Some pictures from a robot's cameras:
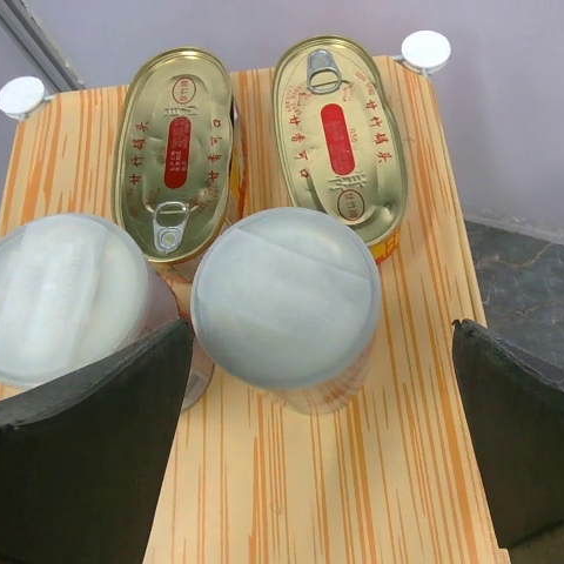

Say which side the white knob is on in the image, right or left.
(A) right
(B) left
(A)
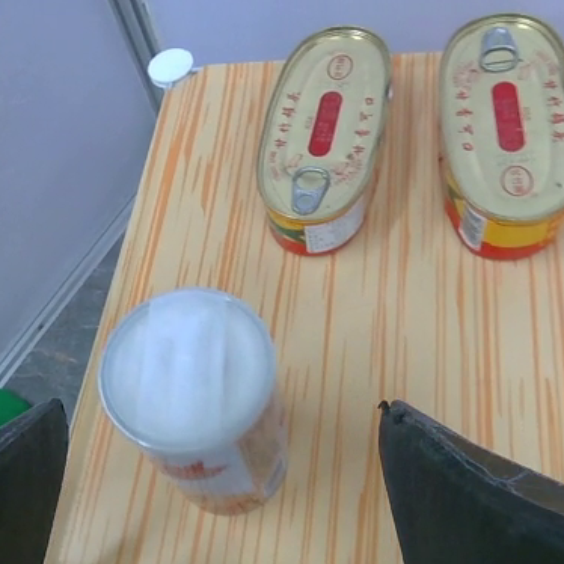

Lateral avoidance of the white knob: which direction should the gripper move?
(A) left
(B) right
(B)
